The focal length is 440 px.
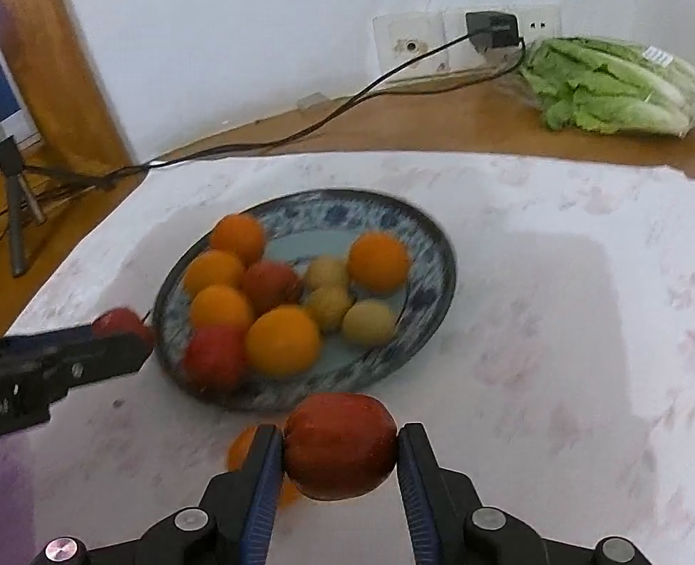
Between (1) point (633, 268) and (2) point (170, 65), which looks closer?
(1) point (633, 268)

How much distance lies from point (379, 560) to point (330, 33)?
20.56 inches

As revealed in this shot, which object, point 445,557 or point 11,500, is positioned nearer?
point 445,557

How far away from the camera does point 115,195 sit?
45.9 centimetres

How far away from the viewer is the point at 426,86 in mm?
499

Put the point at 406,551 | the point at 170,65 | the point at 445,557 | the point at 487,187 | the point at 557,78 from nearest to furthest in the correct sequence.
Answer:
the point at 445,557
the point at 406,551
the point at 487,187
the point at 557,78
the point at 170,65

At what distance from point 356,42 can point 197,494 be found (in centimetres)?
50.2

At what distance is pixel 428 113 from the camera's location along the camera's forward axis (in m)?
0.437

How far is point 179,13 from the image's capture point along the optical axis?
40.9 centimetres

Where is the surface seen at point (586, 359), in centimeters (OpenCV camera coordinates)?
(11.6, 3.5, 18.8)

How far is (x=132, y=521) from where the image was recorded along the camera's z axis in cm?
16.7

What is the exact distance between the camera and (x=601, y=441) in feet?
0.516

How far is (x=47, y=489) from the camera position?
0.182 m

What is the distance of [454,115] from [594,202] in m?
0.199

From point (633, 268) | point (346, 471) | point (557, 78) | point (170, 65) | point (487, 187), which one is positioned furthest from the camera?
point (170, 65)

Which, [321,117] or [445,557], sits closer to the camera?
[445,557]

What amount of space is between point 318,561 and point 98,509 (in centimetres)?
11.8

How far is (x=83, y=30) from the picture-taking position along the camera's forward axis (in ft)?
1.248

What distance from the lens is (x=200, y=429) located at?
201 millimetres

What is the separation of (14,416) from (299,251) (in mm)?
203

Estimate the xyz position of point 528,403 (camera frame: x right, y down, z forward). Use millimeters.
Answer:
(82, 53, 180)

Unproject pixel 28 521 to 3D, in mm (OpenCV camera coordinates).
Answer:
(-174, 124, 164)
